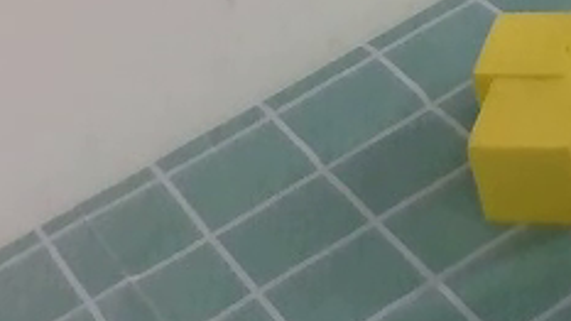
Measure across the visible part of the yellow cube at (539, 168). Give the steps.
Actual span: about 4.8 cm
Opposite edges: (539, 82), (539, 224)
Apparent span = 224 - 82 = 142 px
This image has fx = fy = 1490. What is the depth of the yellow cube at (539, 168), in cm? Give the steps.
Distance = focal length * actual span / apparent span = 1490 * 4.8 / 142 = 50.4 cm
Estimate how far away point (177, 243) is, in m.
0.547
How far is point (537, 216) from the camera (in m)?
0.507
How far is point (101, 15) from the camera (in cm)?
54.5
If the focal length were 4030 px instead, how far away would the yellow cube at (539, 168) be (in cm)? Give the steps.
Distance = focal length * actual span / apparent span = 4030 * 4.8 / 142 = 136.2 cm
